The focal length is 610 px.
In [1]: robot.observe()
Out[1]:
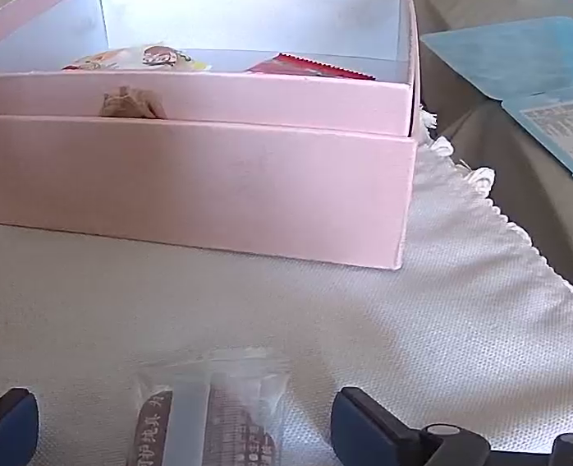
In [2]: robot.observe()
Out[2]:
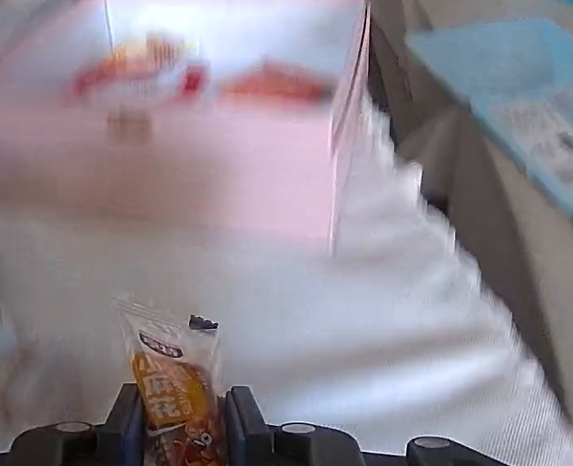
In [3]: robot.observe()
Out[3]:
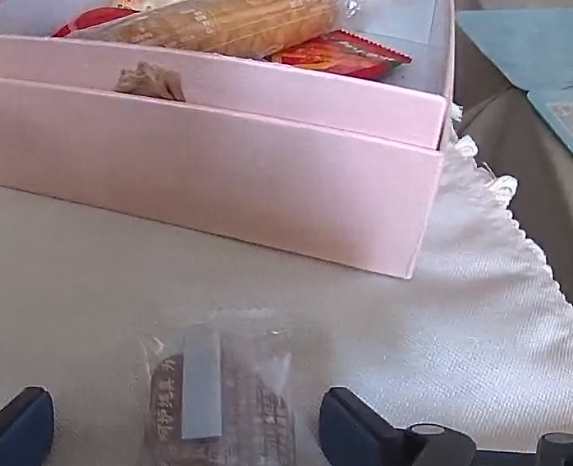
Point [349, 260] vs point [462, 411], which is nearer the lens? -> Should be point [462, 411].
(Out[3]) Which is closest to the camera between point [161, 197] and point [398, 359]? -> Point [398, 359] is nearer the lens.
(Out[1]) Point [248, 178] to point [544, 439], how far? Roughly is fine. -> Roughly 12 cm.
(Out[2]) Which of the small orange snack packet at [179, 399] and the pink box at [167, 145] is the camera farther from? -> The pink box sits farther back.
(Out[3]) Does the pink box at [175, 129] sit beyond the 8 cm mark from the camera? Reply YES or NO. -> YES
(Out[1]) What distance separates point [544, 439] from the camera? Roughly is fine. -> Around 15 cm.
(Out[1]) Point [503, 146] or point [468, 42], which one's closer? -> Point [503, 146] is closer.
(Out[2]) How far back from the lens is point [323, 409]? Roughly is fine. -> The camera is 21 cm from point [323, 409].
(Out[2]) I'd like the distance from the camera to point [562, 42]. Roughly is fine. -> About 71 cm.
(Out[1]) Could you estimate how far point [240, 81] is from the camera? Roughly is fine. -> That's 18 cm.
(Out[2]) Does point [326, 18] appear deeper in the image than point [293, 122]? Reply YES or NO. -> YES
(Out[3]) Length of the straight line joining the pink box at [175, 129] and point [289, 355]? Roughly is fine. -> My estimate is 8 cm.
